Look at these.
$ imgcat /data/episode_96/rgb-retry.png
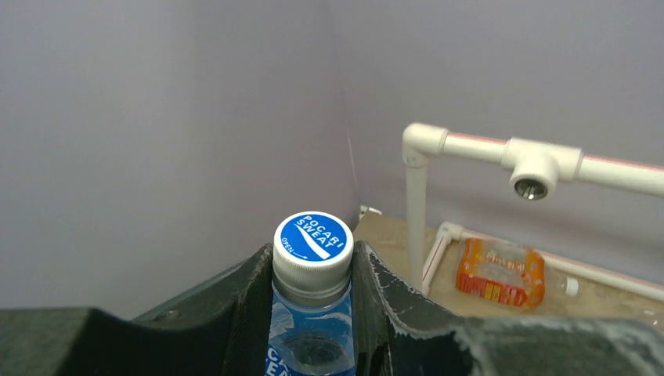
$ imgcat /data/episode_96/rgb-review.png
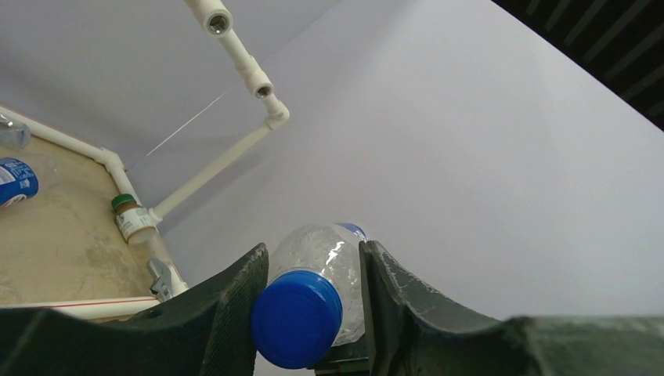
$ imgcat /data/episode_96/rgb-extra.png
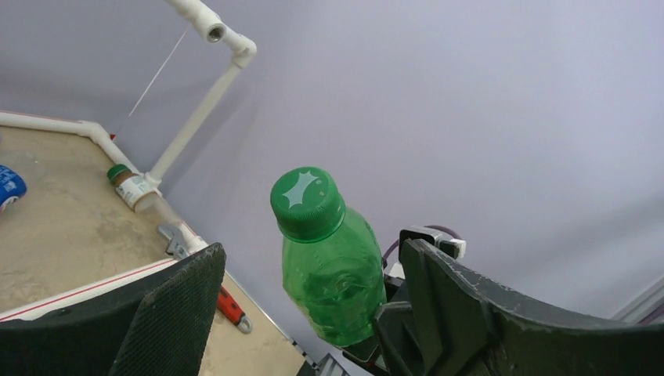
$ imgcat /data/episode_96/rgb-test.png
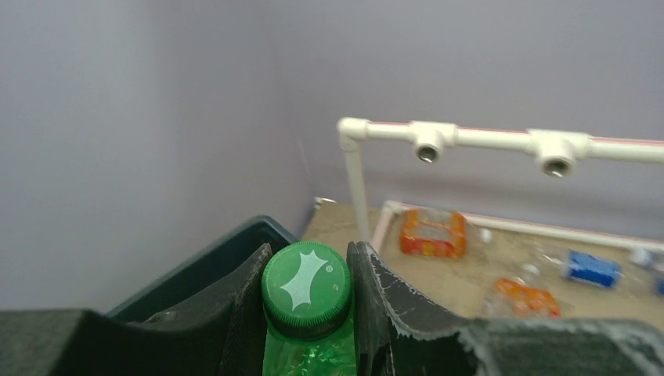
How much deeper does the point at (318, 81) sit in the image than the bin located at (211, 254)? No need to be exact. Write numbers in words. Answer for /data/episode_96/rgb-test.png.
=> Two hundred seventy millimetres.
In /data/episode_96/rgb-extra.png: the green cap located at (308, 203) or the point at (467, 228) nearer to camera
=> The green cap located at (308, 203).
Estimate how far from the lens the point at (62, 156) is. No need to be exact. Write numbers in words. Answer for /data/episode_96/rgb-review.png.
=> Six hundred thirty-seven millimetres.
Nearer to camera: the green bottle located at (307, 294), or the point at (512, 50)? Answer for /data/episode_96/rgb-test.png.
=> The green bottle located at (307, 294).
